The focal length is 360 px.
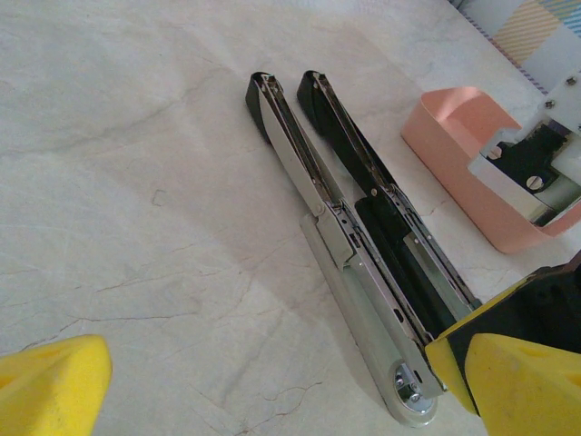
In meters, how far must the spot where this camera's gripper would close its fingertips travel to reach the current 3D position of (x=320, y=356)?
0.14

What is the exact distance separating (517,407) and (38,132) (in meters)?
0.28

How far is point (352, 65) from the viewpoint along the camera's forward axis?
16.98 inches

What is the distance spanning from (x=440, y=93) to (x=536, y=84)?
45.8cm

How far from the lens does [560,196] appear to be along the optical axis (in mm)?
136

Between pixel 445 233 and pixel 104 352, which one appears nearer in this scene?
pixel 104 352

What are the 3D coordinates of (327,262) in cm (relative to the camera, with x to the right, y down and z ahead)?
(2.9, 3.0, 24.9)

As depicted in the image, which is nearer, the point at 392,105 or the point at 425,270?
the point at 425,270

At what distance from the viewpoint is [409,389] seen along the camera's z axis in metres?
0.21

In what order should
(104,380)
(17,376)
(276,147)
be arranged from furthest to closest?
(276,147), (104,380), (17,376)

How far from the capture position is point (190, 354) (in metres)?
0.19

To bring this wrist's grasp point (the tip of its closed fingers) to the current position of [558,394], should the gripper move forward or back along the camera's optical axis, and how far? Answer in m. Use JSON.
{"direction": "back", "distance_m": 0.029}

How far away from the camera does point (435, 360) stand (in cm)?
17.3

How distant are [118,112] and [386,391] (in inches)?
10.54

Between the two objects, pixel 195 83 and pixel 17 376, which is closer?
pixel 17 376

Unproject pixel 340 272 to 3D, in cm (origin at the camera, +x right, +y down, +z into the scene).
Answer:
(3.8, 3.6, 24.5)

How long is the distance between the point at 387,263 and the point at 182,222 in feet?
0.51

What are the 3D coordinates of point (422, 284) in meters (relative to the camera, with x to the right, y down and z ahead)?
(0.100, 0.048, 0.258)

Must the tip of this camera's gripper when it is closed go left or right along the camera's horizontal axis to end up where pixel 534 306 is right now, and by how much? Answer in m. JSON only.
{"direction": "right", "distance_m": 0.097}

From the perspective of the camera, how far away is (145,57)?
0.31 m

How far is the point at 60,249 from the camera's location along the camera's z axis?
199mm

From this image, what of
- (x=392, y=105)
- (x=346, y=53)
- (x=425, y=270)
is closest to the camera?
(x=425, y=270)

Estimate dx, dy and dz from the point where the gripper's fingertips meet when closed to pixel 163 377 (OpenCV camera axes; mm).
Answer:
(-63, 46, 89)

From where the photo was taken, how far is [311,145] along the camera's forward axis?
11.06 inches

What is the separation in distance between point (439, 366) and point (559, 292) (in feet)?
0.21

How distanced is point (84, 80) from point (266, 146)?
0.489 ft

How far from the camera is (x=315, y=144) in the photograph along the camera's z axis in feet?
1.07
